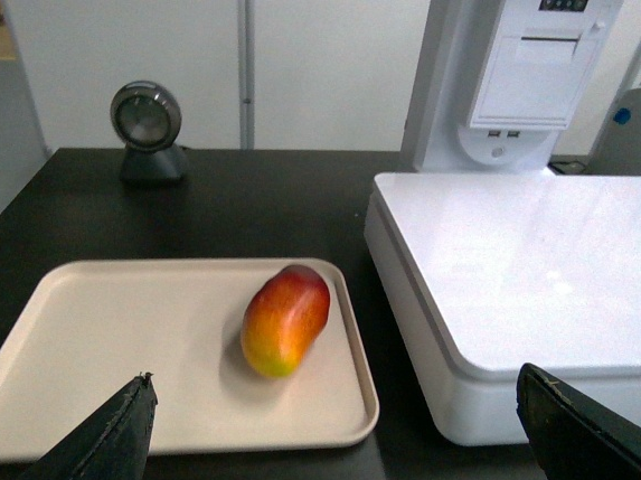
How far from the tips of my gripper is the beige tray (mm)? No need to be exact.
~370 millimeters
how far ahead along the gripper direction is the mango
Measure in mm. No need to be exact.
~219 millimeters
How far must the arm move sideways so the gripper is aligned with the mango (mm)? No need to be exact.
13 millimeters to the left
